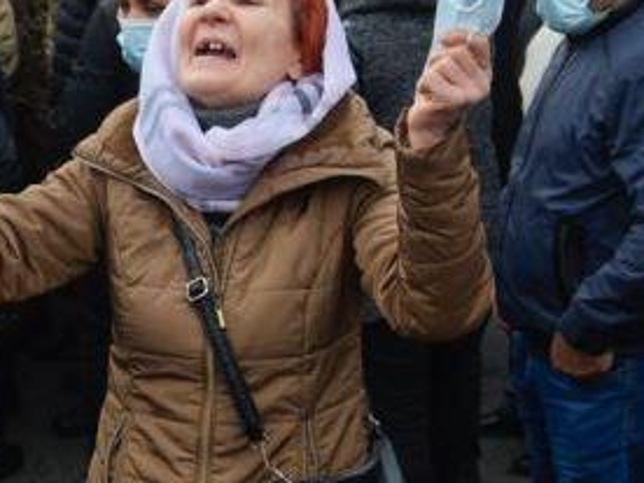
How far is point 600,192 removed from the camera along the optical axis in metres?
3.36

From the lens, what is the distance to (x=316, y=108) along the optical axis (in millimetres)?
2409

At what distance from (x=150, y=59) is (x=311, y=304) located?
493mm

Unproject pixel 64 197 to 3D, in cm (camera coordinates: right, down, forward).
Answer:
(-44, -7, 253)

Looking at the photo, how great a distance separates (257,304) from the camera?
93.1 inches

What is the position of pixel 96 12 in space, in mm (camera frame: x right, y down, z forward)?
(-621, -630, 4133)

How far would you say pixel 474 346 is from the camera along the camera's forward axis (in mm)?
4356

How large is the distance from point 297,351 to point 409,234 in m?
0.35

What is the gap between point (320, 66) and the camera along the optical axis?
2.53 m

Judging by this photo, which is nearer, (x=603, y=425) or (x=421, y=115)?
(x=421, y=115)

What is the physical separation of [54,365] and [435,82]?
4261 millimetres

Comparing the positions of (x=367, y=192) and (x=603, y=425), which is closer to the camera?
(x=367, y=192)

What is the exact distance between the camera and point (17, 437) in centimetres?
535

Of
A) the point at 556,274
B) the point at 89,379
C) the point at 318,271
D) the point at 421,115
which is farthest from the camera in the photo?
the point at 89,379

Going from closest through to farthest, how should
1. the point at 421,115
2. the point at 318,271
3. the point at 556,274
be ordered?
the point at 421,115 → the point at 318,271 → the point at 556,274

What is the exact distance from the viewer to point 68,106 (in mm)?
4183

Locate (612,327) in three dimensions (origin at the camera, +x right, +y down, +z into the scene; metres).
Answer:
(0.63, 0.19, 3.26)

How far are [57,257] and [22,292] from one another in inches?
3.4

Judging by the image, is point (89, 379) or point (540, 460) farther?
point (89, 379)

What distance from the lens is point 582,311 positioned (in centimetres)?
326

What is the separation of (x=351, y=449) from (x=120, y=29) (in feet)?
6.01

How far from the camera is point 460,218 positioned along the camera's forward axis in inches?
83.1

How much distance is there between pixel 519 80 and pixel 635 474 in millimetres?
2099
